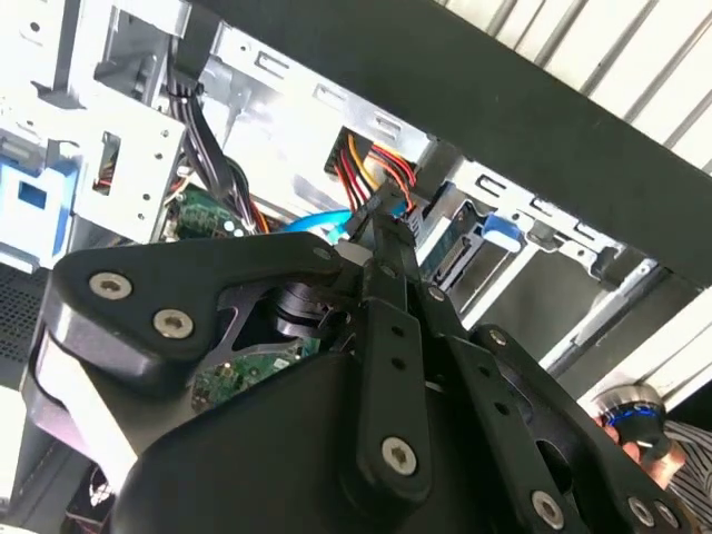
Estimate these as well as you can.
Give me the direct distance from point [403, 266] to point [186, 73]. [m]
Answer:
0.101 metres
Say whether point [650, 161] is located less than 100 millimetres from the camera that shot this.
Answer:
No
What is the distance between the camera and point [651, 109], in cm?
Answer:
31.5 centimetres
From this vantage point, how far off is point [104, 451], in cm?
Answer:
6.3 centimetres
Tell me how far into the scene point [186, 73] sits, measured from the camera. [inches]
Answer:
6.0 inches
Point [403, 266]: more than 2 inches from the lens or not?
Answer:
Yes
